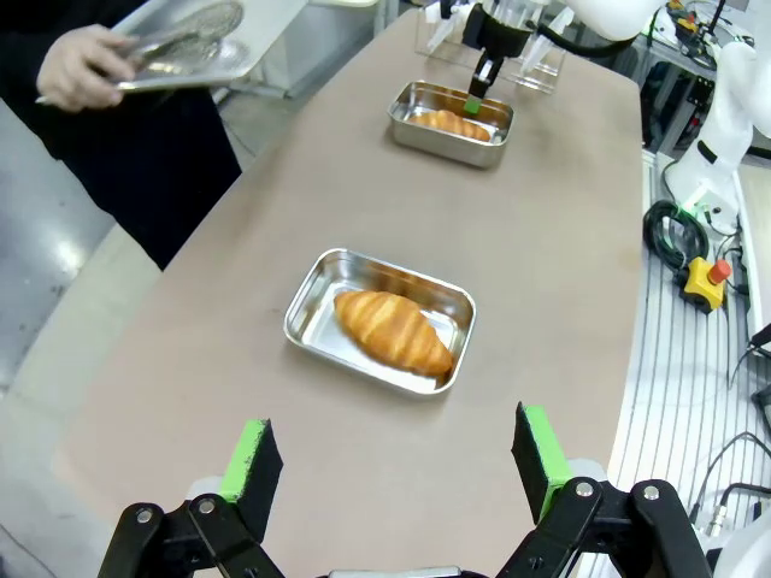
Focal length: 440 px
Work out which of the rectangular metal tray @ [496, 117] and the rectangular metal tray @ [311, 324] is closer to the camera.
Should be the rectangular metal tray @ [311, 324].
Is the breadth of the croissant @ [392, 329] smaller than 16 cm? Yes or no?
Yes
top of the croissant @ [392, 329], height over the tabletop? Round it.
It reaches 4 cm.
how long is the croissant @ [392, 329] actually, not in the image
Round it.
It's about 12 cm long.
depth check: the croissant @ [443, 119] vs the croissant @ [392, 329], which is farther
Looks like the croissant @ [443, 119].
